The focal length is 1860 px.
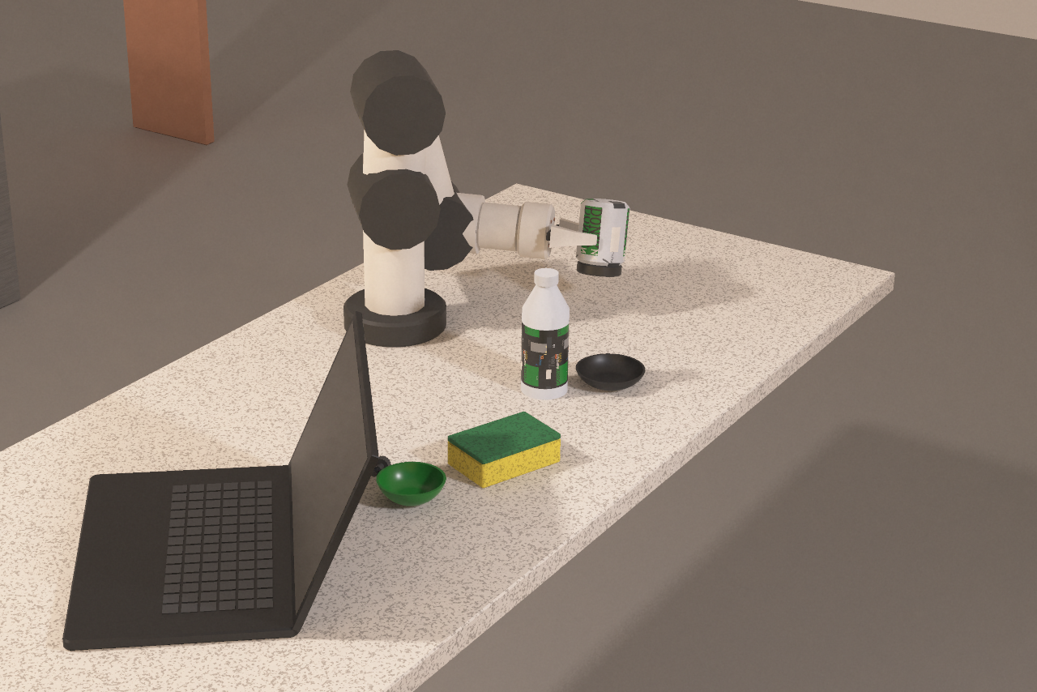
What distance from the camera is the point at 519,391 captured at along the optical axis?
236.6cm

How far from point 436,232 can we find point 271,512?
23.65 inches

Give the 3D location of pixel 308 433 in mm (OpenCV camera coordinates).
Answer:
(-238, 99, 2109)

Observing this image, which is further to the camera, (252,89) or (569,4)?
(569,4)

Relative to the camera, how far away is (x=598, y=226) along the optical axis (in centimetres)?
251.5

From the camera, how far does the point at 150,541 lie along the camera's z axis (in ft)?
6.566

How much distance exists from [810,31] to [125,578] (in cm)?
495.2

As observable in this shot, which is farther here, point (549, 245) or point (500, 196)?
point (500, 196)

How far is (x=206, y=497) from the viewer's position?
208.8 cm

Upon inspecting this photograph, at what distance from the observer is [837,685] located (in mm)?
2971

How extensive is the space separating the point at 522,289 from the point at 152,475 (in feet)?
2.351

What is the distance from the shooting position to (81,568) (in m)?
1.951

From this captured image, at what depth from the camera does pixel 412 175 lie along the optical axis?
7.850ft

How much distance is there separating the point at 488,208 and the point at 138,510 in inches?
28.29

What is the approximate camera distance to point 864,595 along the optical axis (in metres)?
3.211

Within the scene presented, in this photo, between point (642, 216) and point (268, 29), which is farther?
point (268, 29)

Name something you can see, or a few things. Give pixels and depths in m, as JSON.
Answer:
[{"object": "bowl", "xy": [610, 371], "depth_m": 2.412}, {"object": "bolt", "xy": [381, 465], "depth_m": 2.159}]

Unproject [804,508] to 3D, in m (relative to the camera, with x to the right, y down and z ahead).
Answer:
(0.536, 0.304, 3.481)
